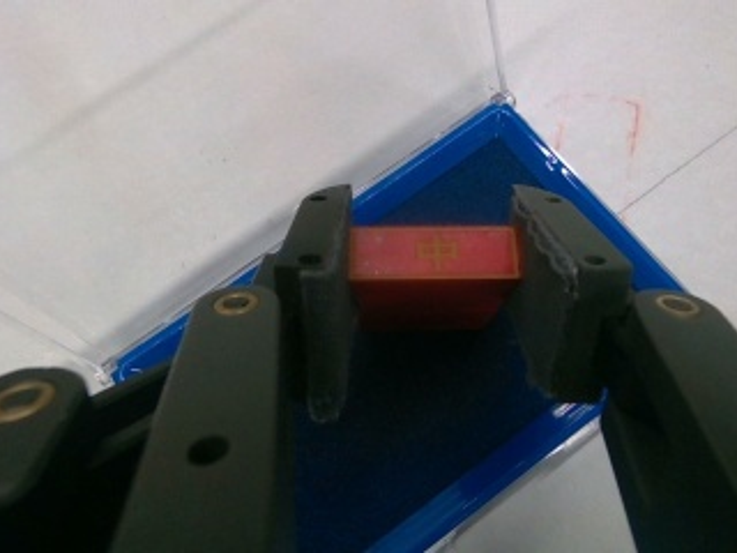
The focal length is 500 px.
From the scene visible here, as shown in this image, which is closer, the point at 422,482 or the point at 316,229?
the point at 316,229

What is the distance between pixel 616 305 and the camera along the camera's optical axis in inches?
3.11

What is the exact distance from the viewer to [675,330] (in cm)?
6.9

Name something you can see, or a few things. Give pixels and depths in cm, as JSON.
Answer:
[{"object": "small red block", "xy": [434, 270], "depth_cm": 9.9}, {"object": "blue box", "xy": [450, 404], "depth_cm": 12.1}]

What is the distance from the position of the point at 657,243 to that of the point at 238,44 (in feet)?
0.510

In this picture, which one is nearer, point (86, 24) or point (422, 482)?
point (422, 482)

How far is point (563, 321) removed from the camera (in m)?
0.081

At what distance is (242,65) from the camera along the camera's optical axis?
178 millimetres

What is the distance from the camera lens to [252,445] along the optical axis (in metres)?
0.054

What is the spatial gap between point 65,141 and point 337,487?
0.493 feet

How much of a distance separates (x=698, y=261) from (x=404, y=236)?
9.3cm

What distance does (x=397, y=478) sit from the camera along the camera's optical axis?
11.8 cm

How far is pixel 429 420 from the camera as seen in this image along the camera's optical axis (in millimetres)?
121

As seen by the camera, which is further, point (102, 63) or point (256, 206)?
point (102, 63)

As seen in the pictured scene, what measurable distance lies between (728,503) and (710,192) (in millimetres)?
124

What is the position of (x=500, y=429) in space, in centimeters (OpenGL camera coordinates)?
(3.2, -3.7, -11.8)

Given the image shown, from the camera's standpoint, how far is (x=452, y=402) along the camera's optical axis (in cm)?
12.1

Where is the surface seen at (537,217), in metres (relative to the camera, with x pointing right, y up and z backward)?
(0.033, 0.011, -0.094)
